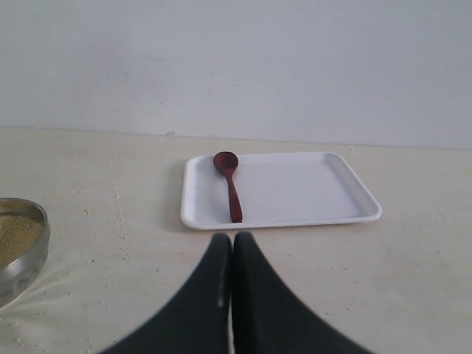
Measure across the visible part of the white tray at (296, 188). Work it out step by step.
Real size ≈ 26.3 cm
Edge pixels: (183, 193), (365, 187)
Size in pixels = √((365 − 183)² + (193 − 187)²) = 182 px
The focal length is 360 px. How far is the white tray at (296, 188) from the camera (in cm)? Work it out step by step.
Distance from the camera = focal length × real size / size in pixels = 360 × 26.3 / 182 = 52.0 cm
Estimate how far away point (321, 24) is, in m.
0.585
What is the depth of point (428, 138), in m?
0.655
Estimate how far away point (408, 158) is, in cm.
62.8
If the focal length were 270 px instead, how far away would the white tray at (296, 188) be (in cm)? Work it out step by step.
Distance from the camera = focal length × real size / size in pixels = 270 × 26.3 / 182 = 39.0 cm
